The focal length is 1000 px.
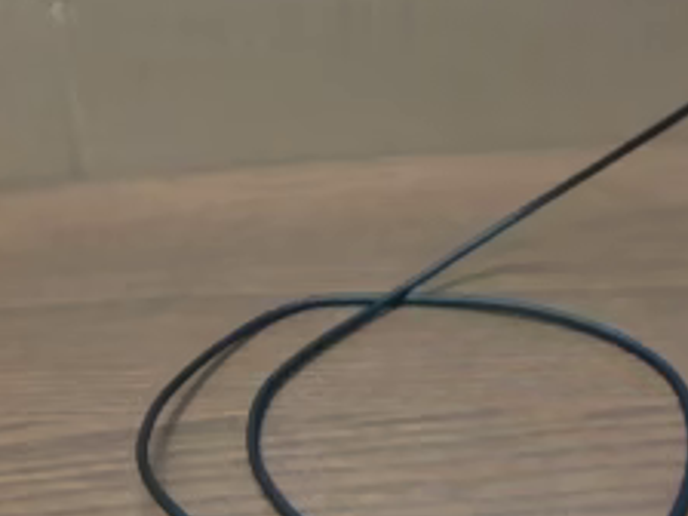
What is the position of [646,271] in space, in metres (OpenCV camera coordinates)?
(0.141, 0.007, 0.495)

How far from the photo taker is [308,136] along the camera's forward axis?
627 mm

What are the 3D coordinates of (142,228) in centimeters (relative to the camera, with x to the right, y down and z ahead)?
(-11.7, -1.7, 56.8)

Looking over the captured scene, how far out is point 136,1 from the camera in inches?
23.17

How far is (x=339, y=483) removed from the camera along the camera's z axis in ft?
1.230

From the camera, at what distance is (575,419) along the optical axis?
1.319 ft

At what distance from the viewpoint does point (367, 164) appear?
62.5 cm

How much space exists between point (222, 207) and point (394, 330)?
167mm

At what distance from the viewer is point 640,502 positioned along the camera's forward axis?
1.182 ft

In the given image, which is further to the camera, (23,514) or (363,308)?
(363,308)

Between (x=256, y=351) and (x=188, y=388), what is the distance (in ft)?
0.127

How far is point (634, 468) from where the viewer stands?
376mm

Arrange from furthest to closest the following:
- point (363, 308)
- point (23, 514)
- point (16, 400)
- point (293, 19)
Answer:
point (293, 19) > point (363, 308) > point (16, 400) > point (23, 514)

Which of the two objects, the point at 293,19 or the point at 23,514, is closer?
the point at 23,514

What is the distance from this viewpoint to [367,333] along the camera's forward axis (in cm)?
46.2

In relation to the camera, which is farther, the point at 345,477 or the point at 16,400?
the point at 16,400

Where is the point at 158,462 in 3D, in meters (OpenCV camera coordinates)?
(-0.074, 0.081, 0.389)

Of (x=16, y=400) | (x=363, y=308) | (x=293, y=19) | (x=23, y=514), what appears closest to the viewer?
(x=23, y=514)

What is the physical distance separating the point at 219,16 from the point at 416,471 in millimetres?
327

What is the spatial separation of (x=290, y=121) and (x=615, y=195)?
7.71 inches

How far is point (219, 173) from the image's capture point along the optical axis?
24.86 inches

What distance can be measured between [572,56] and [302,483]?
34.0 cm

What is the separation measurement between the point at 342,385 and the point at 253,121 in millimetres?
247
